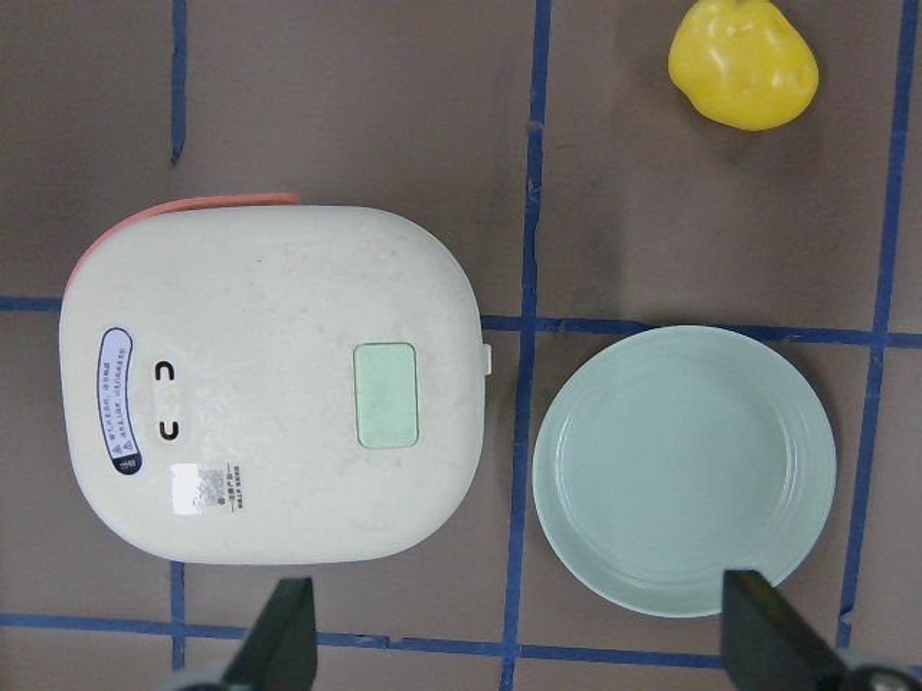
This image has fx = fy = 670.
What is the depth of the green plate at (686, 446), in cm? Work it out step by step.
Actual span ~ 20.0 cm
Opposite edges: (546, 535), (821, 404)
Span in pixels = sqrt((821 - 546)**2 + (535 - 404)**2) = 305 px
Distance from the camera = focal length * actual span / span in pixels = 670 * 20.0 / 305 = 43.9 cm
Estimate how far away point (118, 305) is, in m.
0.280
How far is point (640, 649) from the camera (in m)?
0.482
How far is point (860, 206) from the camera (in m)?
0.441
